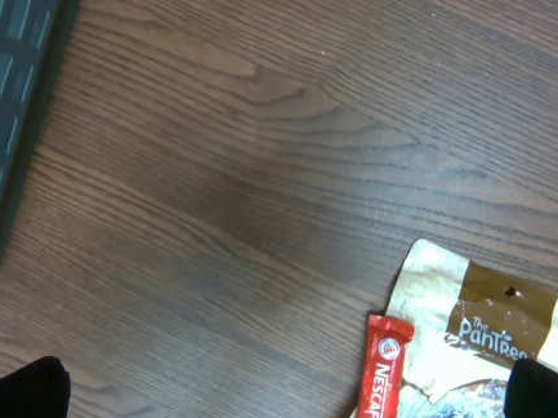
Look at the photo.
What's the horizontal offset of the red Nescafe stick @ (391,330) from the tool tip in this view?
Estimate: 0.080 metres to the right.
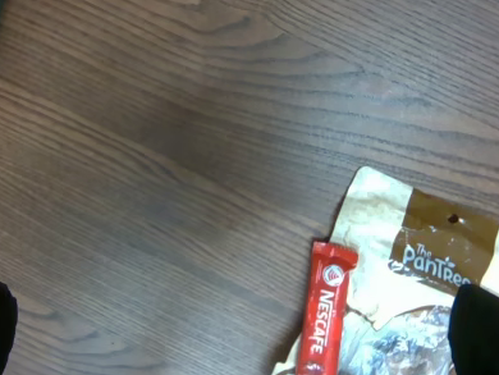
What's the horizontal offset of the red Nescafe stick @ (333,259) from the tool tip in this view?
Estimate: 0.078 metres to the right.
